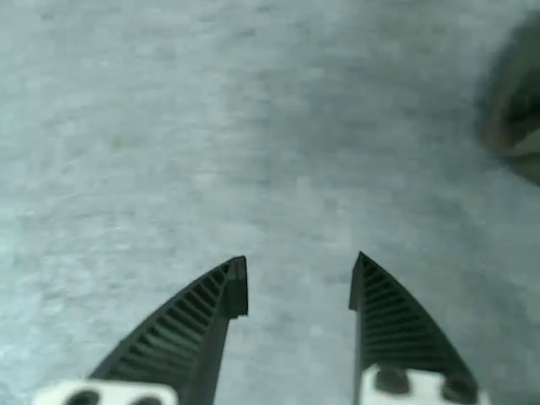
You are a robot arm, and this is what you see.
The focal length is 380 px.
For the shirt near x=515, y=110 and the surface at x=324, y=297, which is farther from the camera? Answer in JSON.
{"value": "surface at x=324, y=297"}
